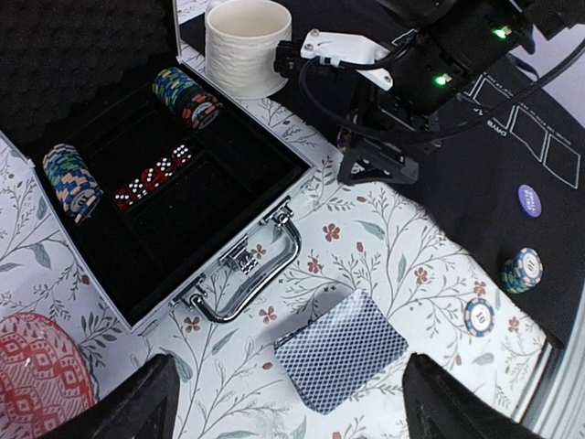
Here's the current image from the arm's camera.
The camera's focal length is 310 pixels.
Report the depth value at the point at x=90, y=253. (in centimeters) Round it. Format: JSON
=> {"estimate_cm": 22}
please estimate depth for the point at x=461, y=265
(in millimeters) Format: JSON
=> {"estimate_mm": 282}
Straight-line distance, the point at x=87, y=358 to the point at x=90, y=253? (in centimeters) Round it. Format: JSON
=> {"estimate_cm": 9}
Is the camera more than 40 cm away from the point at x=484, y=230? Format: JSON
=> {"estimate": false}
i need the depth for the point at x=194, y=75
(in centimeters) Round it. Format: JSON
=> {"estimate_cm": 30}
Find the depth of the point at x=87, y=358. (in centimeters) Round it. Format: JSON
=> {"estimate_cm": 21}
